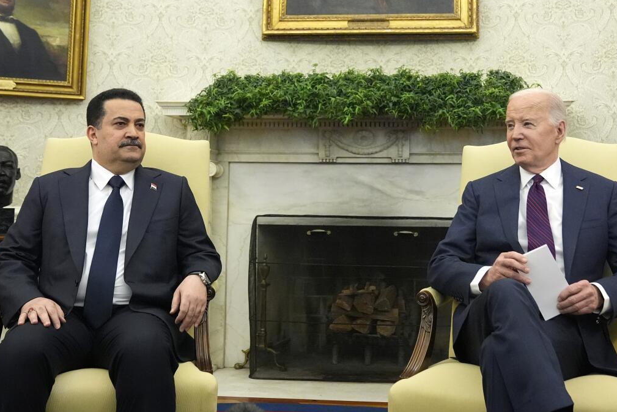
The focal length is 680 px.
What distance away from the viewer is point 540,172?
8.50 ft

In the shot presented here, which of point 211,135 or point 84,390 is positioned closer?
point 84,390

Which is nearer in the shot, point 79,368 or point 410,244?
point 79,368

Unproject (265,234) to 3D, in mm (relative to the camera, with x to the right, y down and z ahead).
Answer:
(-288, 193, 4556)

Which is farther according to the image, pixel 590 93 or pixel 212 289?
pixel 590 93

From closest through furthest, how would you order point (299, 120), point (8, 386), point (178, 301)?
point (8, 386)
point (178, 301)
point (299, 120)

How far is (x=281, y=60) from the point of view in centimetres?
472

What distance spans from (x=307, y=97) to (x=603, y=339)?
2.50 m

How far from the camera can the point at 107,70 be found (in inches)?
187

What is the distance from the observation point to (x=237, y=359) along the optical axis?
4.67 meters

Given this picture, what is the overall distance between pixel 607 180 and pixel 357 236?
6.87 feet

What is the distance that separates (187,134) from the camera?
4.69 m

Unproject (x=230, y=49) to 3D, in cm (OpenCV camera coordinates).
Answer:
(-55, -109, 474)

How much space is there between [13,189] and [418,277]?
270 cm

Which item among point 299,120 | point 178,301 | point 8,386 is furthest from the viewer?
point 299,120

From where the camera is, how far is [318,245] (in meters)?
4.50

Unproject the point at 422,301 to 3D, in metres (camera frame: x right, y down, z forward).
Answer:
(0.40, 0.33, 2.36)

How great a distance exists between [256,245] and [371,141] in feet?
3.38

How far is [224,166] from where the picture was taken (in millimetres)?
4664

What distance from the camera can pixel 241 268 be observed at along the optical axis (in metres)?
4.67

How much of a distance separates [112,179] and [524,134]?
5.18 ft

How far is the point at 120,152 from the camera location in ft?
8.46

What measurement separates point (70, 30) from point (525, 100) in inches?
130
